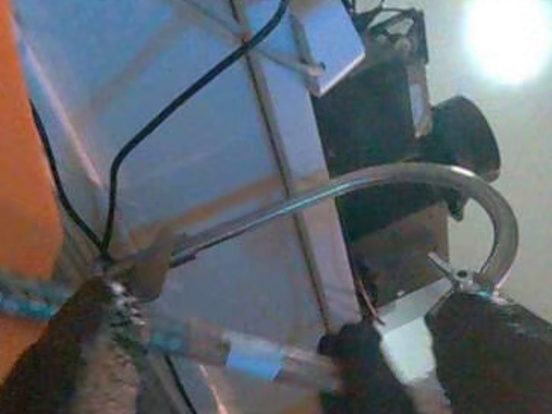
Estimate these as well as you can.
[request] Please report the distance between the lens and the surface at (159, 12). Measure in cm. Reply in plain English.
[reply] 46.9 centimetres.
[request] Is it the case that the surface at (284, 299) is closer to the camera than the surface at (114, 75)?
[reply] nope
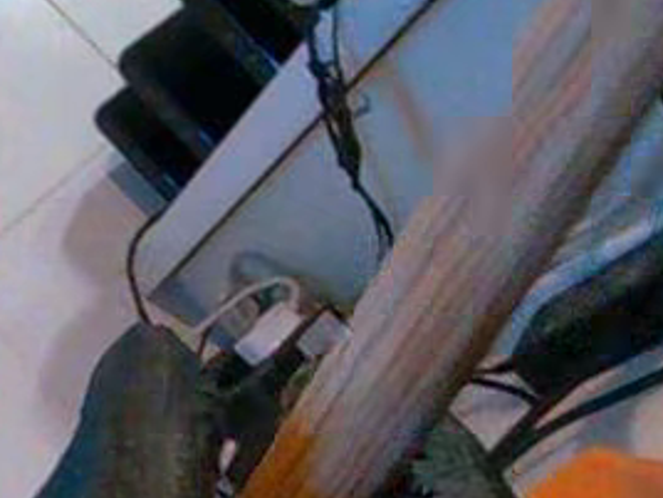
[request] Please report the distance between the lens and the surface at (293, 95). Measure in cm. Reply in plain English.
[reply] 60.7 centimetres.
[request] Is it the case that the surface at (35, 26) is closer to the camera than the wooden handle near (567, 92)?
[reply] nope
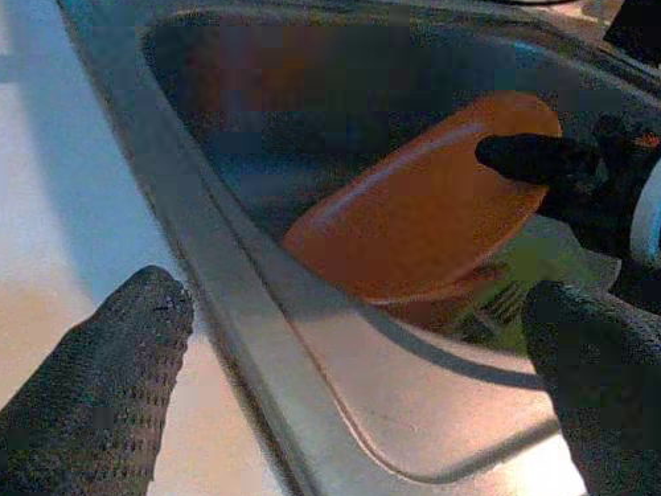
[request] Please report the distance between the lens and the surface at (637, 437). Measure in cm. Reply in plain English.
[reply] 7.2 centimetres.
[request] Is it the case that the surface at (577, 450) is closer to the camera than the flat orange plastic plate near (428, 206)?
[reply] yep
